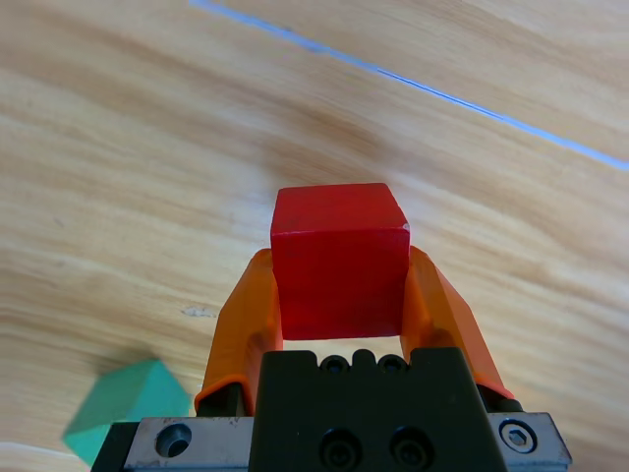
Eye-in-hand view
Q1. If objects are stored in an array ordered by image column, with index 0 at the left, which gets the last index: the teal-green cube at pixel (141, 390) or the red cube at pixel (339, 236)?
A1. The red cube.

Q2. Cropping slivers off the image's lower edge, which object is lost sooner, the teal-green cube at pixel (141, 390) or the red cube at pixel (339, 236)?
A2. The teal-green cube.

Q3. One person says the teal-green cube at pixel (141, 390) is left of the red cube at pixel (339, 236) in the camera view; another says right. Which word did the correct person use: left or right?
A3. Left.

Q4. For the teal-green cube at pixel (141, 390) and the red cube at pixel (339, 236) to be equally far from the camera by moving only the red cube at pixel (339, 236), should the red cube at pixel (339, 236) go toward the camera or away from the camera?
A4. Away from the camera.

